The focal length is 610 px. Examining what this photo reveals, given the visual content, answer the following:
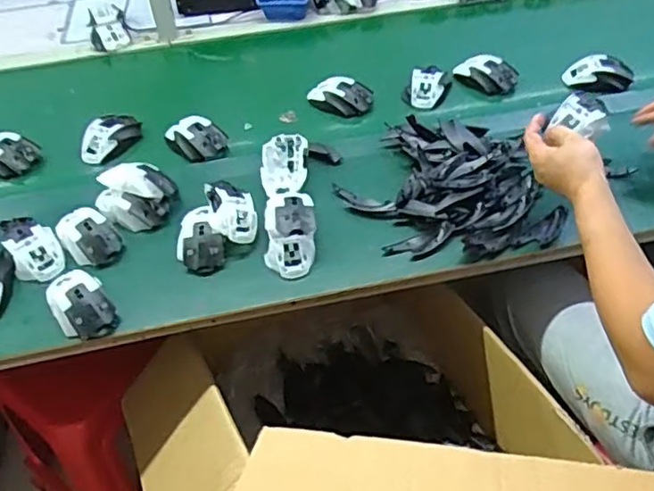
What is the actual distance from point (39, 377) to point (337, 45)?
884 mm

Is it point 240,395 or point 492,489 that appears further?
point 240,395

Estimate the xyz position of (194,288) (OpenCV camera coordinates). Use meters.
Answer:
(-0.176, 0.058, 0.817)

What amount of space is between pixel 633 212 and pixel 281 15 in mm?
804

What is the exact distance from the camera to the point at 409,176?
928mm

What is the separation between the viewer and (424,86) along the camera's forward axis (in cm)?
108.8

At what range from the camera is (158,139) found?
3.398ft

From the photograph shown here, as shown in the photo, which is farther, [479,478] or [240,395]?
[240,395]

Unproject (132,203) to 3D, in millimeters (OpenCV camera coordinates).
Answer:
(-279, -59, 877)

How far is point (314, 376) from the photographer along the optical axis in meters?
1.052

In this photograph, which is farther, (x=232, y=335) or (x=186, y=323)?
(x=232, y=335)

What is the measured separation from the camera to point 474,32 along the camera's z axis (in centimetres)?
139.1

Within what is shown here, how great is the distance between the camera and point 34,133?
116.5 cm

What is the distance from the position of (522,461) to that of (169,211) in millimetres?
583

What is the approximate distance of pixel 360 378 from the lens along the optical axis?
105.6 cm

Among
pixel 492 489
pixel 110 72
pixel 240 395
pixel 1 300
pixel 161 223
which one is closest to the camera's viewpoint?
pixel 492 489

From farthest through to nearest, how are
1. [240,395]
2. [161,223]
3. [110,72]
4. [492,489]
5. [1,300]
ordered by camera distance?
[110,72] > [240,395] > [161,223] > [1,300] > [492,489]

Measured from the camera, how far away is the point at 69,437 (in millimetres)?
1003

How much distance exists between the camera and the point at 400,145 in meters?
0.979

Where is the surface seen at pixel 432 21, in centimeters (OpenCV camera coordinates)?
(23.5, -49.8, 136.3)

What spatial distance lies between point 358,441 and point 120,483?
58.7cm

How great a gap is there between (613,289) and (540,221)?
0.193m

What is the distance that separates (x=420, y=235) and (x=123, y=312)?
41.4 cm
